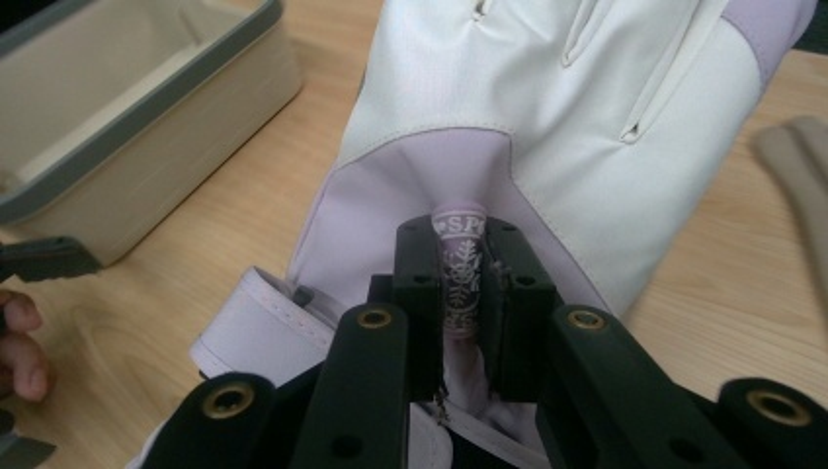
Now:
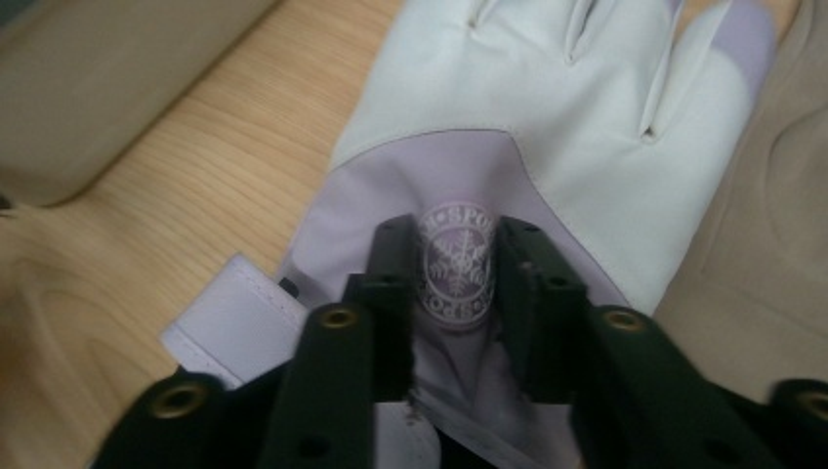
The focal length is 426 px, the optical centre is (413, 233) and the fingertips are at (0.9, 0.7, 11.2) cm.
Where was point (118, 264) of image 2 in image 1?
[146, 307]
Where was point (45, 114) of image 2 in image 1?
[109, 209]
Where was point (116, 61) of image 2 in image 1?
[154, 175]
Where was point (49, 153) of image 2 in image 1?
[106, 234]
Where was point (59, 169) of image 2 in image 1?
[111, 243]
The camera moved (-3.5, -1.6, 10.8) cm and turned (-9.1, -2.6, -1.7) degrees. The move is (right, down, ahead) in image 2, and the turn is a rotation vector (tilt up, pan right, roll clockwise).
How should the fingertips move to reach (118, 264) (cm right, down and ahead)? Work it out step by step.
In image 1: (146, 307)
Lens distortion: small
With the camera's turn undone = (146, 307) rotated by (9.1, 2.6, 1.7) degrees = (174, 230)
Shift in x = 174 - 118 = 56 px
Pixels from centre = 174 - 413 = -239 px
Depth = (focal length × move right - pixels from centre × move ahead) / shift = (426 × (-3.5) - (-239) × 10.8) / 56 = (-1491 - (-2581.2)) / 56 = 1090.2 / 56 = 19.5 cm
Right of the camera ≈ -13.7 cm
Down from the camera ≈ 1.4 cm
Offset = (right, down, depth) - fingertips = (-13.7, 1.4, 19.5) - (0.9, 0.7, 11.2) = (-14.6, 0.7, 8.3) cm
Between the fingers? no
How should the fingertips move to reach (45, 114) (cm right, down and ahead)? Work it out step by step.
In image 1: (109, 209)
Lens distortion: small
With the camera's turn undone = (109, 209) rotated by (9.1, 2.6, 1.7) degrees = (133, 133)
Shift in x = 133 - 45 = 88 px
Pixels from centre = 133 - 413 = -280 px
Depth = (focal length × move right - pixels from centre × move ahead) / shift = (426 × (-3.5) - (-280) × 10.8) / 88 = (-1491 - (-3024)) / 88 = 1533 / 88 = 17.4 cm
Right of the camera ≈ -15.2 cm
Down from the camera ≈ -4.9 cm
Offset = (right, down, depth) - fingertips = (-15.2, -4.9, 17.4) - (0.9, 0.7, 11.2) = (-16.1, -5.6, 6.2) cm
Between the fingers? no
